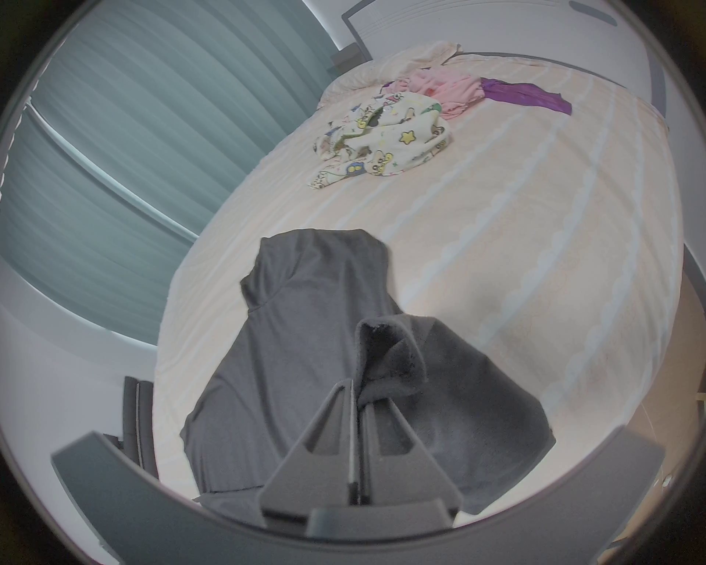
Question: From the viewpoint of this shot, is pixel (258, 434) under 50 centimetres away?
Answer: yes

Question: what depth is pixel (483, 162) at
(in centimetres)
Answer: 19.9 centimetres

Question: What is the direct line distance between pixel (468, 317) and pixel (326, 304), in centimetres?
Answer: 15.3 centimetres

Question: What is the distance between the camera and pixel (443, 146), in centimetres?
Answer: 23.9 centimetres

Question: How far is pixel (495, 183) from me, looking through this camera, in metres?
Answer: 0.181 metres

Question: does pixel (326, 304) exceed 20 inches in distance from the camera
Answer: no

